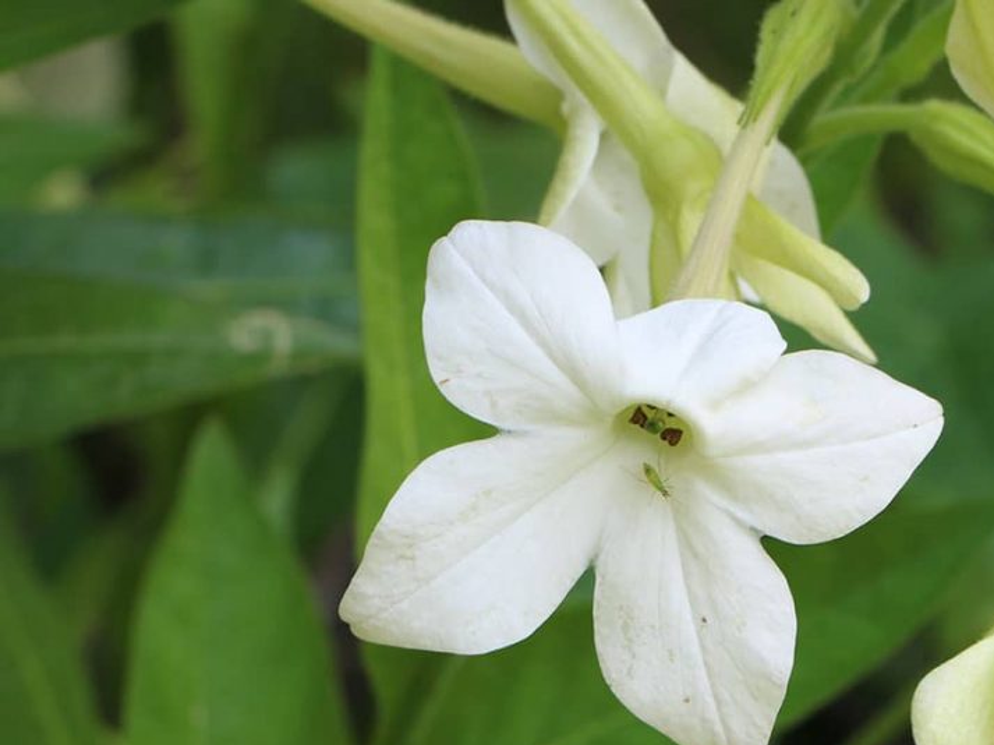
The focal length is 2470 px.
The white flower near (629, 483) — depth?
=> 22.9 cm
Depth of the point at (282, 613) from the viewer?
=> 34.2 cm
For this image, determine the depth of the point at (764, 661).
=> 21.5 cm
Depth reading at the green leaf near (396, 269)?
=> 27.9 cm
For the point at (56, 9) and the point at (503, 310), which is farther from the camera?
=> the point at (56, 9)
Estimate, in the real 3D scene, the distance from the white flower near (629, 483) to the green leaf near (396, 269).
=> 6.2 cm
